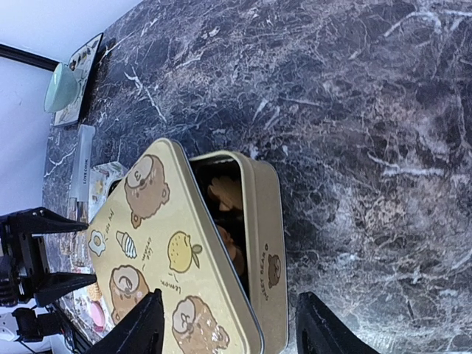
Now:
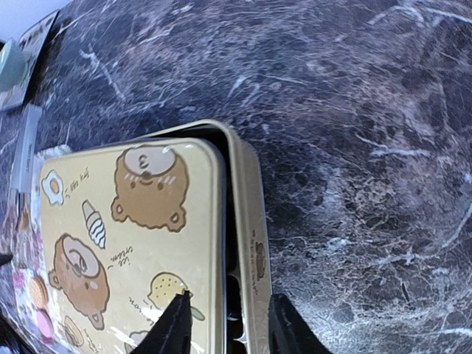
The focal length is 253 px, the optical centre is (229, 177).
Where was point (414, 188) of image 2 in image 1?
[425, 208]
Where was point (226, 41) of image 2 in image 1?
[249, 65]
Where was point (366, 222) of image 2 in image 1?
[374, 240]
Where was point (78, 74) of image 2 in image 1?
[125, 96]
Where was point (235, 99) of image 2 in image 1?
[259, 122]
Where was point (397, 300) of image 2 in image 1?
[401, 317]
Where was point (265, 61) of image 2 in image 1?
[284, 84]
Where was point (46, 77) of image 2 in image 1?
[97, 96]
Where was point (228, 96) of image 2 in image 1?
[252, 119]
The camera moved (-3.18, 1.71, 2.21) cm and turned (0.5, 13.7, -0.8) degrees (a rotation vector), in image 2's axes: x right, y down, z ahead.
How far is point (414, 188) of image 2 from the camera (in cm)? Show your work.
Same point in image 1: (425, 208)
Lens distortion: too large to triangulate
Depth by eye: about 14.8 cm
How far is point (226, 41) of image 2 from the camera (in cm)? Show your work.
Same point in image 1: (249, 65)
Lens distortion: too large to triangulate
Depth by eye: about 21.5 cm
